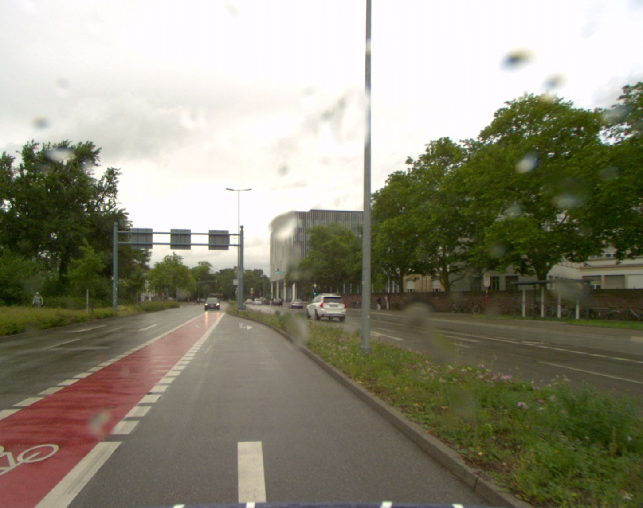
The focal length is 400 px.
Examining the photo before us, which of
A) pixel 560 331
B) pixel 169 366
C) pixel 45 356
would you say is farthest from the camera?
pixel 560 331

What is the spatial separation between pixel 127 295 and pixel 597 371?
195 ft

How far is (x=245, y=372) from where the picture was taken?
8705 millimetres

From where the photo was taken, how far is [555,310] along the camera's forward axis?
35.6 metres

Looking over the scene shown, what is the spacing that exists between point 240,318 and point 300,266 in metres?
48.4

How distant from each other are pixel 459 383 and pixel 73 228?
132 ft

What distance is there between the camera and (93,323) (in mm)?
23266

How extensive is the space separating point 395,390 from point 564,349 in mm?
11452

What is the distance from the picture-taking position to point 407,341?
52.0 ft

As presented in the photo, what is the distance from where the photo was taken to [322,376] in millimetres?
8356

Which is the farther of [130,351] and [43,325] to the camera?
[43,325]

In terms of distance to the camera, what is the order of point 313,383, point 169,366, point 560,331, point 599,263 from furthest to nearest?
point 599,263 > point 560,331 > point 169,366 > point 313,383

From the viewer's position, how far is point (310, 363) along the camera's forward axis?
9857 millimetres

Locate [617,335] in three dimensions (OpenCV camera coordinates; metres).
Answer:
(12.18, 3.57, 19.24)

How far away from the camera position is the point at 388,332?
20.1m

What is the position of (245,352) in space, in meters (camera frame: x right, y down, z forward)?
(-2.33, 2.95, 11.67)

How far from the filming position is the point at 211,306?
45.1m

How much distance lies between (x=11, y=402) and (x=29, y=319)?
1367cm

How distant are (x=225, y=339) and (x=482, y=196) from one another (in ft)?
88.4

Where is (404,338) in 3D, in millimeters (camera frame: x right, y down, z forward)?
(3217, 3465, 17012)

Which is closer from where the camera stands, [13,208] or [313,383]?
[313,383]

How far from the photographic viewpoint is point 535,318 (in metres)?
30.2

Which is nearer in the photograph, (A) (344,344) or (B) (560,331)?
(A) (344,344)
